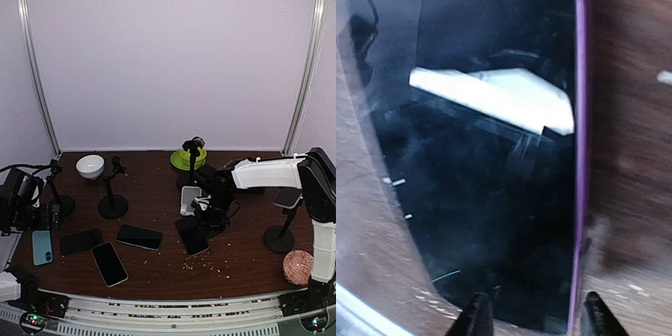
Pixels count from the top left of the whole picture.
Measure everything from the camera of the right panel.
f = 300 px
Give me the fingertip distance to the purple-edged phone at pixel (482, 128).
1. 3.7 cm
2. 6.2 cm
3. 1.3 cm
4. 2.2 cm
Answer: 2
